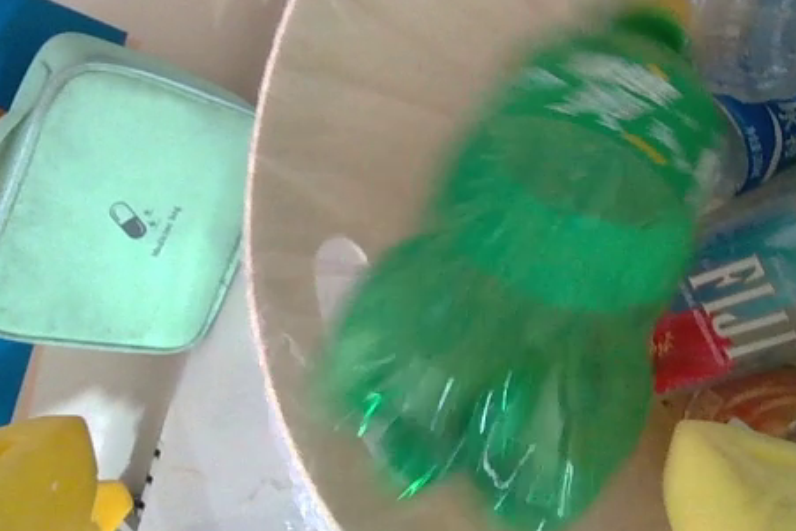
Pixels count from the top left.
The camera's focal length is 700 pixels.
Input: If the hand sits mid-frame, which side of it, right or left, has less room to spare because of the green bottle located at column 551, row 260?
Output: right
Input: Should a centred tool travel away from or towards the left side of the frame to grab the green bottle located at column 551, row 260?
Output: away from
